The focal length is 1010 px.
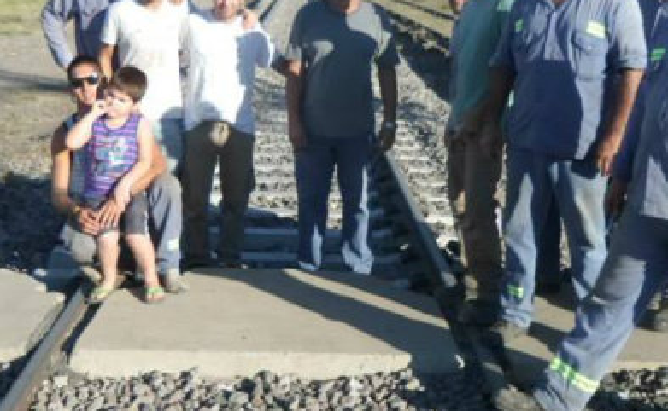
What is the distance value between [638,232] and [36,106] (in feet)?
34.5

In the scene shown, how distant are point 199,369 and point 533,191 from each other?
1703 millimetres

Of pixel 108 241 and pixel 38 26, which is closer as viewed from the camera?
pixel 108 241

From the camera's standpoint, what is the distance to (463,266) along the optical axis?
5887 millimetres

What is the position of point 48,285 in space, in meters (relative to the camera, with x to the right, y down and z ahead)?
(-1.50, 0.42, 5.30)

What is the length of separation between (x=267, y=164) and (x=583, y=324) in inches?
201

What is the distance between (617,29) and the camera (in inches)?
172

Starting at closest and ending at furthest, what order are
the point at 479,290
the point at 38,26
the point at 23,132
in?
the point at 479,290 → the point at 23,132 → the point at 38,26

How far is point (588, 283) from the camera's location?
4693mm

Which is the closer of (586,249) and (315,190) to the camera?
(586,249)

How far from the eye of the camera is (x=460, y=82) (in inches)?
202

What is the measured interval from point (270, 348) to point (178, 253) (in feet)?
3.31

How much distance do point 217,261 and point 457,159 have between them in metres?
1.57

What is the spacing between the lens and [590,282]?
4.70 metres

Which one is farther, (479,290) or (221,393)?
(479,290)

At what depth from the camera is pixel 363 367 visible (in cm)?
440

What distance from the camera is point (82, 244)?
5.16 metres

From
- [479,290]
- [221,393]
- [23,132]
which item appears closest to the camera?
[221,393]

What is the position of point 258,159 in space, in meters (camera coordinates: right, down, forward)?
(-0.67, -0.41, 8.87)

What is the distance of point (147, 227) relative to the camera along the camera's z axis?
5.22m

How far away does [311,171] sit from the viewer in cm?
576

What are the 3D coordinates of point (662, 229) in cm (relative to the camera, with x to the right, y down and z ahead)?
(122, 8, 382)

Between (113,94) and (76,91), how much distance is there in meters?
0.23
